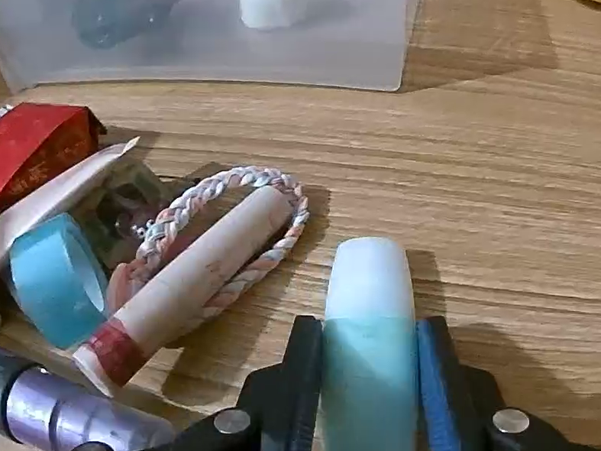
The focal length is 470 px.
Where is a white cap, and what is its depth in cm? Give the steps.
Location: (369, 281)
Endpoints: (330, 278), (410, 277)
Size in the image = sqrt((410 - 330)^2 + (278 - 277)^2) = 80 px
Physical size ≈ 2.1 cm
Distance from the camera = focal length * physical size / size in the image = 470 * 2.1 / 80 = 12.3 cm
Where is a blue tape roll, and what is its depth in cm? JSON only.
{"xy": [56, 283], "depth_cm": 10.8}
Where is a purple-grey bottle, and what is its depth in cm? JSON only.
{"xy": [30, 405], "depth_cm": 9.1}
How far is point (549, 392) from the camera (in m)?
0.118
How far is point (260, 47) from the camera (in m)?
0.201
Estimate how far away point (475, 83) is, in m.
0.213
